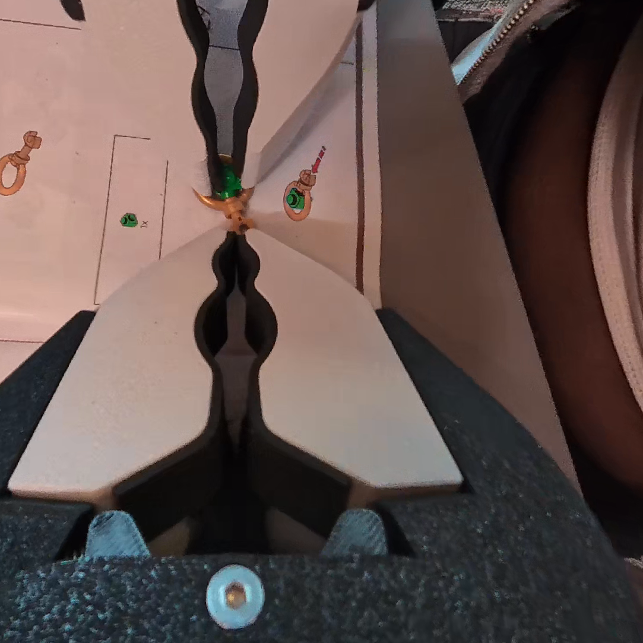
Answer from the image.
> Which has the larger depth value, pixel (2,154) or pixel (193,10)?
pixel (2,154)
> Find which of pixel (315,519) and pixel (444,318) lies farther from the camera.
pixel (444,318)
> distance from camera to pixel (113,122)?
about 0.134m
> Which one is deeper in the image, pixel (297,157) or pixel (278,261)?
pixel (297,157)
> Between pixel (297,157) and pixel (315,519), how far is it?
about 0.113m
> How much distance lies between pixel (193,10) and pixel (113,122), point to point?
about 0.051m
